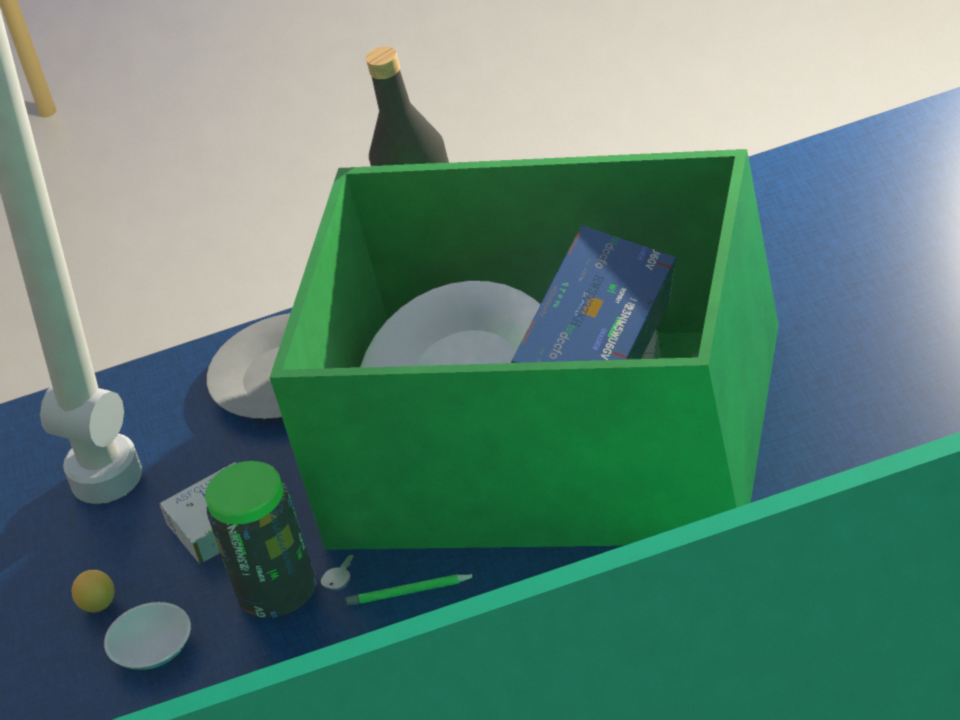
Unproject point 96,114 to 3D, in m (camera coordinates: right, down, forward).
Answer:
(-0.592, -0.379, 4.838)

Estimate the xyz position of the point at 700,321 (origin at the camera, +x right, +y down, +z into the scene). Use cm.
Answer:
(21.6, -3.8, 306.5)

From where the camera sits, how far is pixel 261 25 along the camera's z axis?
4.933 metres

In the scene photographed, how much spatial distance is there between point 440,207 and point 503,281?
4.17 inches

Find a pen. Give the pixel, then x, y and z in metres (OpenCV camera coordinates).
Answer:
[406,589], at (-0.068, 0.211, 2.879)

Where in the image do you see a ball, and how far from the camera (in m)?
(93, 591), 2.922 m

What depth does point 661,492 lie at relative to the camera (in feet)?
9.257

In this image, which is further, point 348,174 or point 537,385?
point 348,174

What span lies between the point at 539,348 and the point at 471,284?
171 millimetres

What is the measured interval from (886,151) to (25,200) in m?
0.916

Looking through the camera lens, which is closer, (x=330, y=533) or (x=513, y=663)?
(x=513, y=663)

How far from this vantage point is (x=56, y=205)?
15.352ft

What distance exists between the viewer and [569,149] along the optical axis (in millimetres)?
4534

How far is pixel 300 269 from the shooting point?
444.7 centimetres

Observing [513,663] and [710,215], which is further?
[710,215]

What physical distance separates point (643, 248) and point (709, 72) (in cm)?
173.0

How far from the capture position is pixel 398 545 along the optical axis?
293.0 cm

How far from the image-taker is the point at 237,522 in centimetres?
281.3

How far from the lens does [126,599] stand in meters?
2.953
